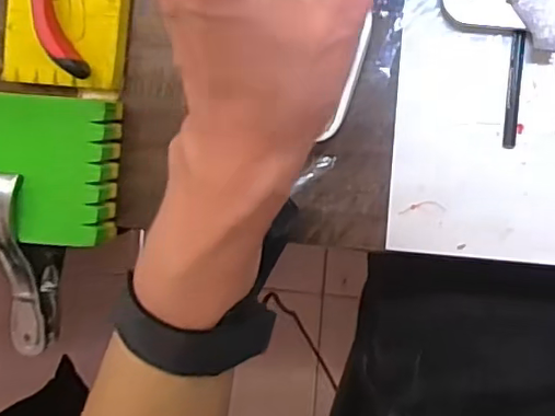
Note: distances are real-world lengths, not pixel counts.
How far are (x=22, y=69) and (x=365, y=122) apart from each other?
195mm

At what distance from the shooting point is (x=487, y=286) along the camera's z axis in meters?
0.447

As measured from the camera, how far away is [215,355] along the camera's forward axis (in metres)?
0.280

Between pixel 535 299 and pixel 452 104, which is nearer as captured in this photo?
pixel 452 104

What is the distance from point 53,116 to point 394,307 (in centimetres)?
28.6

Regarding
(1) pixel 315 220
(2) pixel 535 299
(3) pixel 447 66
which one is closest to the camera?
(3) pixel 447 66

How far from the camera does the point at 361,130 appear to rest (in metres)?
0.336

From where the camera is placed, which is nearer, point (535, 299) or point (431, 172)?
point (431, 172)

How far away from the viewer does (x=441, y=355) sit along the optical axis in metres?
0.463

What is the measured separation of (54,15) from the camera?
35.6cm

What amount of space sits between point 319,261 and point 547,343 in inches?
25.01

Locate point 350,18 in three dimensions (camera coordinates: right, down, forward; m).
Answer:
(0.025, -0.066, 0.204)

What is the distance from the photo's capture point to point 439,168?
329 millimetres

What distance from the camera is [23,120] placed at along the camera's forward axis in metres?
0.377

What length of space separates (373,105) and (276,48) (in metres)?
0.144

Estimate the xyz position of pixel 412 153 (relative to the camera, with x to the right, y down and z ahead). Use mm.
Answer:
(75, -30, 331)

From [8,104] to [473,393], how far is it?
35.9 cm

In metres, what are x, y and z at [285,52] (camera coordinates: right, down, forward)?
(0.003, -0.052, 0.199)

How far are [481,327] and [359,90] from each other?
0.724ft

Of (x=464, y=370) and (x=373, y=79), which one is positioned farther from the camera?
(x=464, y=370)

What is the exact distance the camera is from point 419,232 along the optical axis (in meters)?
0.336

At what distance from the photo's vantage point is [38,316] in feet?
1.343

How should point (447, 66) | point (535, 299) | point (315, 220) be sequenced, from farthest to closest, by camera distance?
1. point (535, 299)
2. point (315, 220)
3. point (447, 66)
